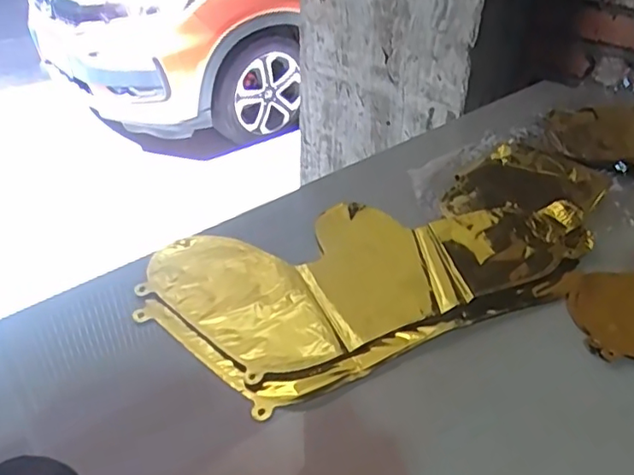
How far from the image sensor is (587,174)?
2.376 feet

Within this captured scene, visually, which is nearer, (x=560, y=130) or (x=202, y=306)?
(x=202, y=306)

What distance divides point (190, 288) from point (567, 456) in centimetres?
35.1

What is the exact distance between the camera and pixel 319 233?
0.65 m

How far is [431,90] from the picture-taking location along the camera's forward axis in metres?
1.20

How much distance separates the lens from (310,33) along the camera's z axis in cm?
147.5

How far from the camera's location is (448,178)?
73.3cm

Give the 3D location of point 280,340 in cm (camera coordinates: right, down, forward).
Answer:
(-3.2, 9.1, 51.5)

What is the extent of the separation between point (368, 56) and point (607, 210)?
2.711 feet

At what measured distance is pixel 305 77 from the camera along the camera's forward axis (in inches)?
59.75

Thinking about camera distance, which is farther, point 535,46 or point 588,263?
point 535,46

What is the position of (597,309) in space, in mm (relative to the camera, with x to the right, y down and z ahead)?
(258, 66, 538)

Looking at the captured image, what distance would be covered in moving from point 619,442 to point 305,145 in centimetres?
121.2

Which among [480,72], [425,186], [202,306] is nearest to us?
[202,306]

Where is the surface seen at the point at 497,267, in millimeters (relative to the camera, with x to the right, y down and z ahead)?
(182, 31, 591)

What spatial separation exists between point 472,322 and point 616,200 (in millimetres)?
290

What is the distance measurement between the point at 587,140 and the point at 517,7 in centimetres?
44.9

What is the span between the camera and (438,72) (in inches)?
46.49

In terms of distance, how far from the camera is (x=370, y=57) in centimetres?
137.1

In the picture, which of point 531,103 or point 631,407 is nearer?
point 631,407

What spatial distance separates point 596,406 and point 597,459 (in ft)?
0.15

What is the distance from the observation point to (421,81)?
1226 mm

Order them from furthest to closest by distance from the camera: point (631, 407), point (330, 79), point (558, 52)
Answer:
point (330, 79) → point (558, 52) → point (631, 407)
